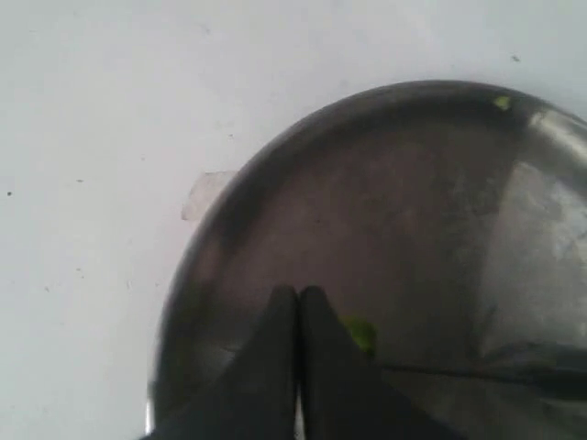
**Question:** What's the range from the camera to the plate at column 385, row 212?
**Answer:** 20.8 cm.

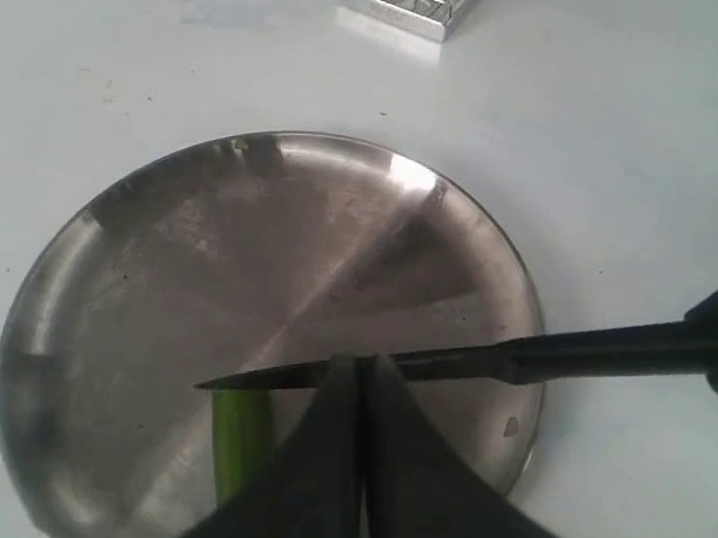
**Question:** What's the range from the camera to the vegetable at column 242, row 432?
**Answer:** 24.9 cm.

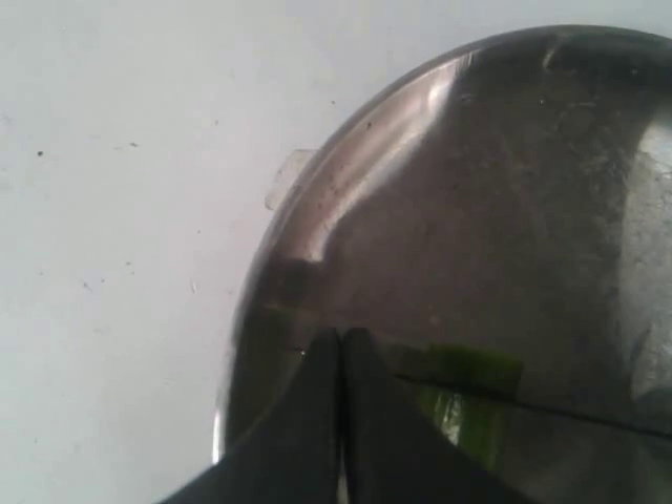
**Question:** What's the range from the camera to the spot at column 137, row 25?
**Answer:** 17.6 cm.

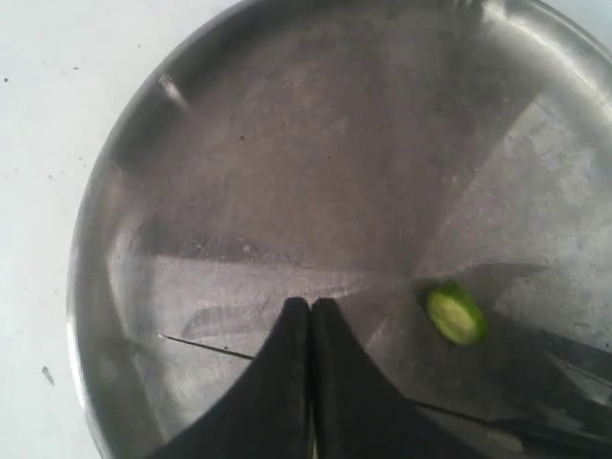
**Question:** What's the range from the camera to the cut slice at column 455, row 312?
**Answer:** 19.0 cm.

